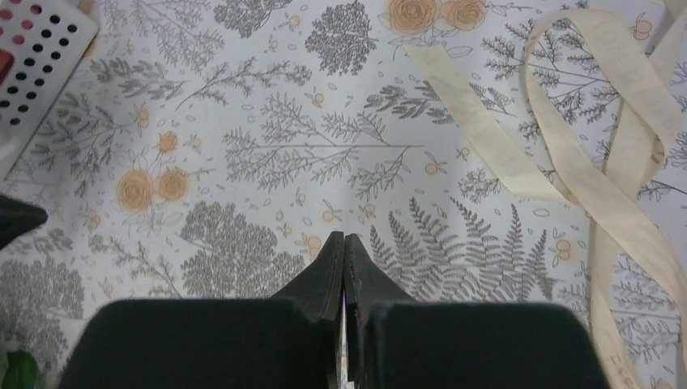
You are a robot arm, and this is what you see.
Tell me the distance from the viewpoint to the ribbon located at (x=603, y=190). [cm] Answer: about 22.8 cm
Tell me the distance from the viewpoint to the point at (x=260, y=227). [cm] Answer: about 29.2 cm
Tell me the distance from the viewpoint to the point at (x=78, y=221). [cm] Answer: about 33.2 cm
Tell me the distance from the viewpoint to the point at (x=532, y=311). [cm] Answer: about 3.3 cm
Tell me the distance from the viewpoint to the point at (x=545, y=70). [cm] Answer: about 25.2 cm
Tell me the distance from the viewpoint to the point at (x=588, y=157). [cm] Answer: about 24.3 cm
